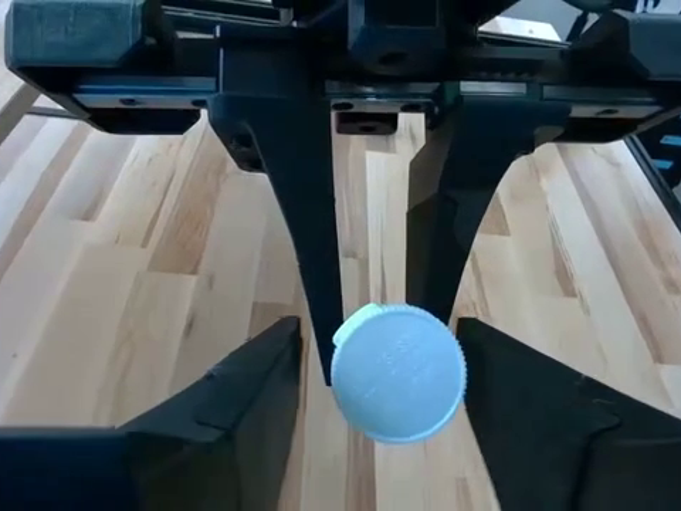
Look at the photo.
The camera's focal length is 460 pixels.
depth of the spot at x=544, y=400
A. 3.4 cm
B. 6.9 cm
B
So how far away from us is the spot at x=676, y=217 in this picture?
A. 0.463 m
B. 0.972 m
A
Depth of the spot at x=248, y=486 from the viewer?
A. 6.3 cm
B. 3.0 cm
A
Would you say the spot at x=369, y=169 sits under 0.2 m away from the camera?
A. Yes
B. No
B
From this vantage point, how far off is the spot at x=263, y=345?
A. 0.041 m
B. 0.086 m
B
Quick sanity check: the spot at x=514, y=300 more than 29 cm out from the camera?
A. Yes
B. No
A
